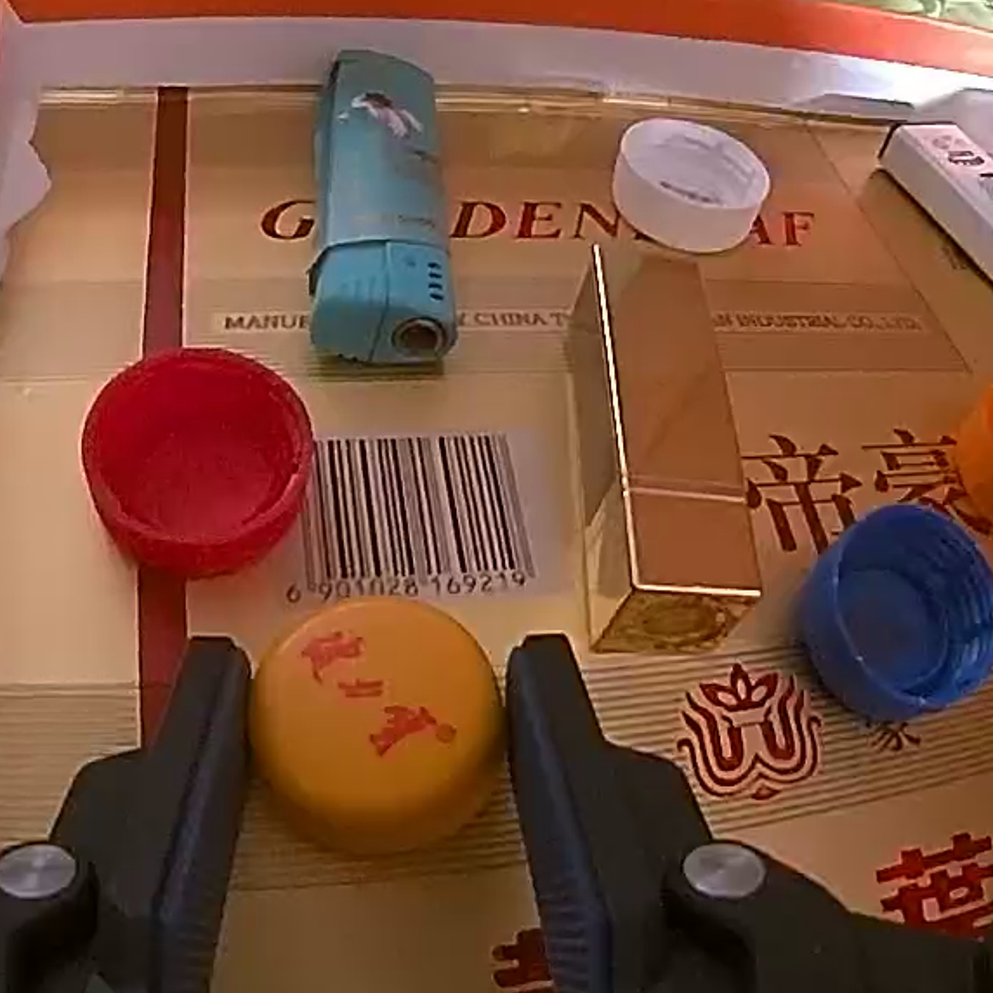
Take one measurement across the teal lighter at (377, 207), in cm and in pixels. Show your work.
True span ≈ 2.1 cm
Edges: (318, 207), (443, 207)
Apparent span = 443 - 318 = 125 px
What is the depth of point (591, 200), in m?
0.206
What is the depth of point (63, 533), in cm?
14.0
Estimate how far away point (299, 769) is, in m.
0.113
